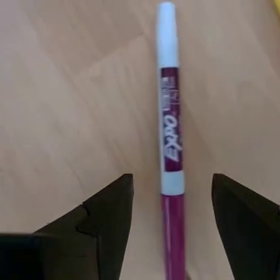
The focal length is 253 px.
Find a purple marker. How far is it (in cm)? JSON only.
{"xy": [170, 140], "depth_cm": 11.8}
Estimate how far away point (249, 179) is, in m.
0.127
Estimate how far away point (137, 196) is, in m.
0.131
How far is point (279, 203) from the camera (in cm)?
12.7
